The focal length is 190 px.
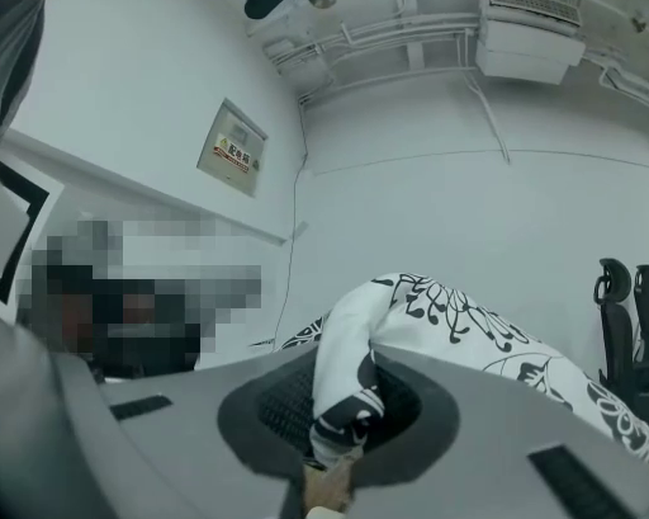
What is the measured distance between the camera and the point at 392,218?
1.291m

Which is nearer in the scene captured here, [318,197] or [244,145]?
[244,145]

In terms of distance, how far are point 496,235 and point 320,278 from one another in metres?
1.269

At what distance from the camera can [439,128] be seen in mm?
1195

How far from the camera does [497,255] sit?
94.6 cm

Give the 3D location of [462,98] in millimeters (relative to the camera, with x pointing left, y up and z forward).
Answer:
(-1156, 1380, 1114)

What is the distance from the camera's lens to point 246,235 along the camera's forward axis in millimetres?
1244

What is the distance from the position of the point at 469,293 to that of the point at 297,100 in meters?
2.244

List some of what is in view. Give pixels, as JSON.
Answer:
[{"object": "cushion", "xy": [446, 315]}]

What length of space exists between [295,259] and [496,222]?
1.501 metres

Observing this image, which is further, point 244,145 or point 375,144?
point 375,144

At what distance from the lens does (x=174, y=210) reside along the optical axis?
892 mm

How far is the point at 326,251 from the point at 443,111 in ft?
5.066

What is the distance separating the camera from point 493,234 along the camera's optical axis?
97.0 cm

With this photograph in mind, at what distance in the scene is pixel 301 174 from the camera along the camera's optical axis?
1.636 m

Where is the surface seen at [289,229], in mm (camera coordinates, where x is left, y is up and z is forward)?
(284, 245, 1548)

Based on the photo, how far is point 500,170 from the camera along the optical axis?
0.973 m

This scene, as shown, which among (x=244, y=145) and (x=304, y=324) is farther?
(x=304, y=324)
